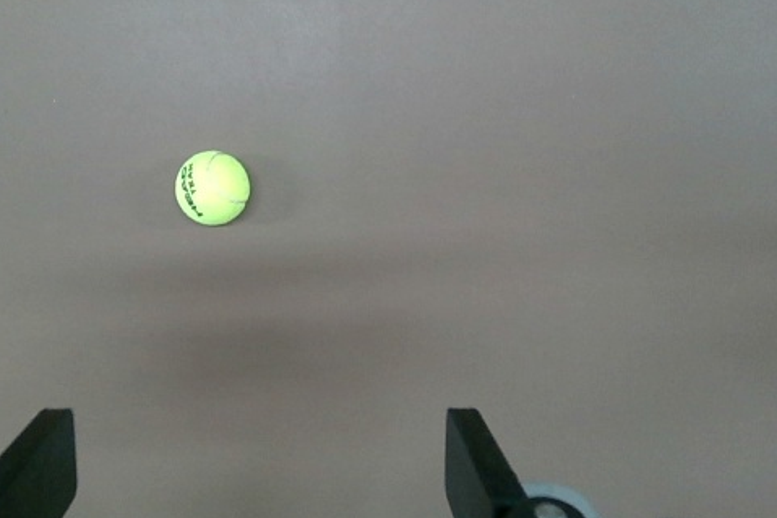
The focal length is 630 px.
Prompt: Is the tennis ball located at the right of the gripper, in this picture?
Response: No.

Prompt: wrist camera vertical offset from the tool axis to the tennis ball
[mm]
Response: Just 24 millimetres up.

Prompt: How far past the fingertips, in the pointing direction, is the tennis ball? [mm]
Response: Something like 384 millimetres.

